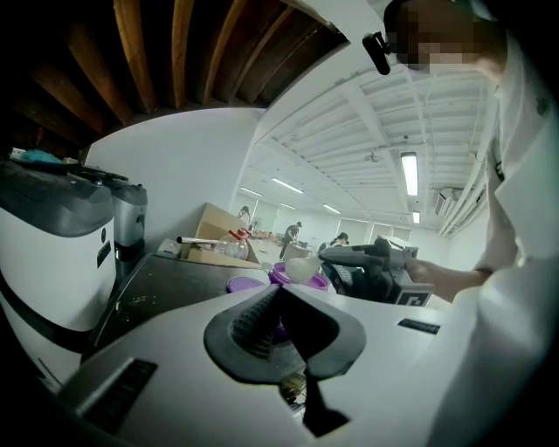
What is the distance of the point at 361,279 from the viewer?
196mm

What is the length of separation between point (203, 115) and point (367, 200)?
15.096 ft

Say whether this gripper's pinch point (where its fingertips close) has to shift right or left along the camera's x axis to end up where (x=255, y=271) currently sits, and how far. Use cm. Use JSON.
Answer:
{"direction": "left", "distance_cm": 12.9}

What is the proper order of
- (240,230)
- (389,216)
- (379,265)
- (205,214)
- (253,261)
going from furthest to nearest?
1. (389,216)
2. (205,214)
3. (253,261)
4. (240,230)
5. (379,265)

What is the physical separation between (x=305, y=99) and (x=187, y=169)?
138.6cm

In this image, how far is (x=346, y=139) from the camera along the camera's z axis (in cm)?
168.3

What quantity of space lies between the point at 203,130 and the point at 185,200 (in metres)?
0.781

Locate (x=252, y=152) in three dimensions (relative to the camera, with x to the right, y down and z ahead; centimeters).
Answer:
(-58.3, -159.1, 284.2)

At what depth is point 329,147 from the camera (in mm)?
2016

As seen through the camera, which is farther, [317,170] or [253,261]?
[317,170]

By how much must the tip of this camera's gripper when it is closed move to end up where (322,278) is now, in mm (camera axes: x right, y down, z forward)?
(130, 126, 267)

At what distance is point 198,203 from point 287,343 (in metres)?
1.449

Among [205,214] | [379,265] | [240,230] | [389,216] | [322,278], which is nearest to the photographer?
[379,265]

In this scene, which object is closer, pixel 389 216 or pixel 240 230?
pixel 240 230

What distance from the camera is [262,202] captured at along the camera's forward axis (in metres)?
5.699

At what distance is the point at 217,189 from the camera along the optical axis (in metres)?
1.404

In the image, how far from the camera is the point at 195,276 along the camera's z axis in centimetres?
43.2

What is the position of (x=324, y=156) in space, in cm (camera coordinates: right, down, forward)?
(90.6, -125.4, 235.9)

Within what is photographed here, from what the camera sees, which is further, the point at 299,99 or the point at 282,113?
the point at 282,113

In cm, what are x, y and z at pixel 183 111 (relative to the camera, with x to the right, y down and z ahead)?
(-96.0, -112.0, 94.2)

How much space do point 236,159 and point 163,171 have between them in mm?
806

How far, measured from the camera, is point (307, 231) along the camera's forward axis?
203.75 inches

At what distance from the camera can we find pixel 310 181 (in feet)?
12.077

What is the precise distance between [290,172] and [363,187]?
1983mm

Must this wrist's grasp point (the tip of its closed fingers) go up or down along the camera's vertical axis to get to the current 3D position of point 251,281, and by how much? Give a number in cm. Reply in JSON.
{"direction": "down", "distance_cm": 20.8}

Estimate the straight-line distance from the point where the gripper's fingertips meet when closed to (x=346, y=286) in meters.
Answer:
0.155

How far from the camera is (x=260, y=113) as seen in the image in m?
1.482
